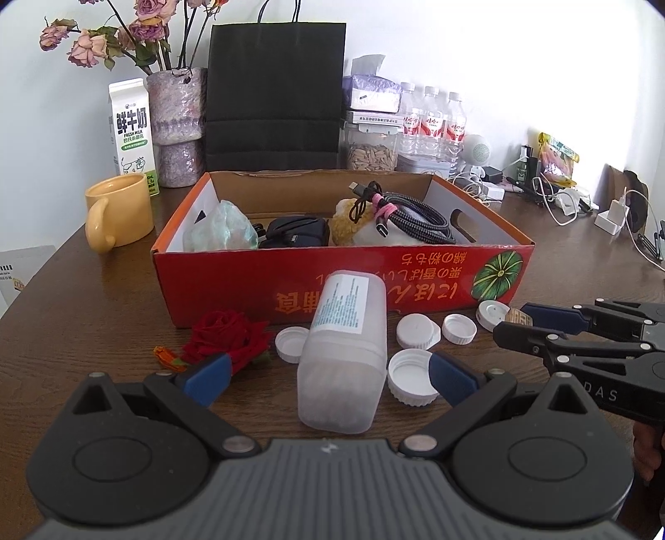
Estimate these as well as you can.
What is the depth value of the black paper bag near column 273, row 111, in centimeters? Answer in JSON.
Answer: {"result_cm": 50}
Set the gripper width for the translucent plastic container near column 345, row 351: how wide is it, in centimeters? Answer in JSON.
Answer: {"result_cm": 4}
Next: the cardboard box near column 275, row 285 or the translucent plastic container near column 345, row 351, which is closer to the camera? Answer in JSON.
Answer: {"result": "translucent plastic container"}
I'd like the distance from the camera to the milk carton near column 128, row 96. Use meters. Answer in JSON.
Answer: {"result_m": 0.38}
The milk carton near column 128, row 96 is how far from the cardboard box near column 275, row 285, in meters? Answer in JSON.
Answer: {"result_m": 0.48}
